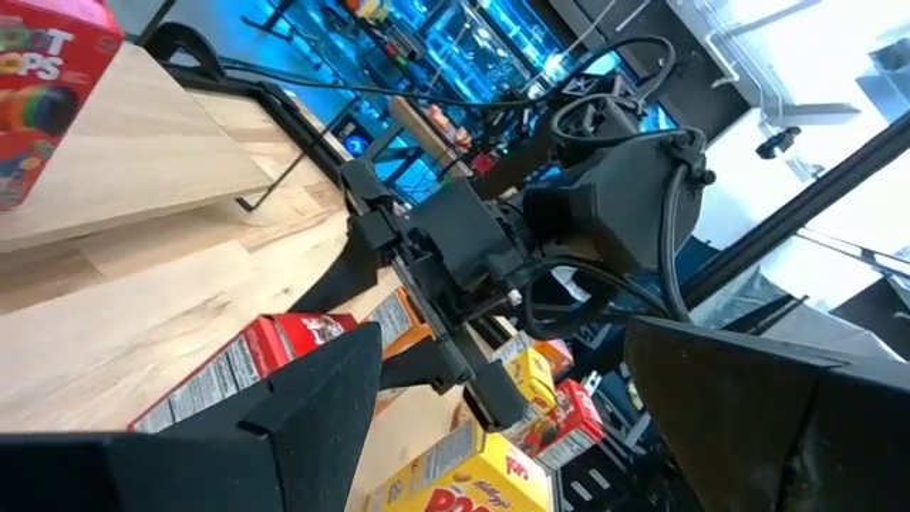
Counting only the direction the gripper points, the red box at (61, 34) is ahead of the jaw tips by 0.11 m.
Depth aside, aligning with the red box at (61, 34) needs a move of 0.17 m to the left and 0.08 m up.
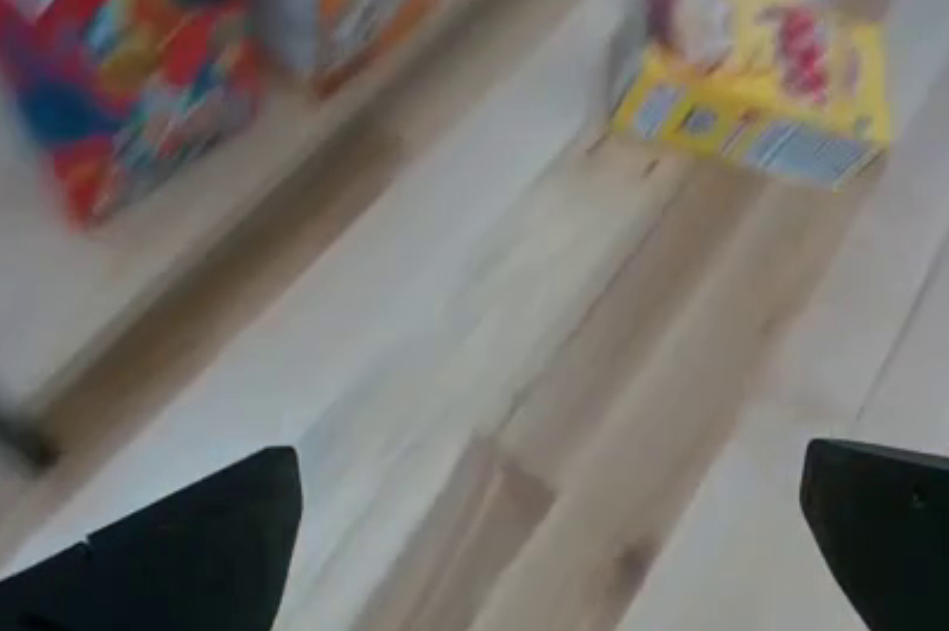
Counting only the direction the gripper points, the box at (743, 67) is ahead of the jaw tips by 0.26 m.
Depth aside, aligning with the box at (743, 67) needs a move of 0.11 m to the right and 0.06 m up.
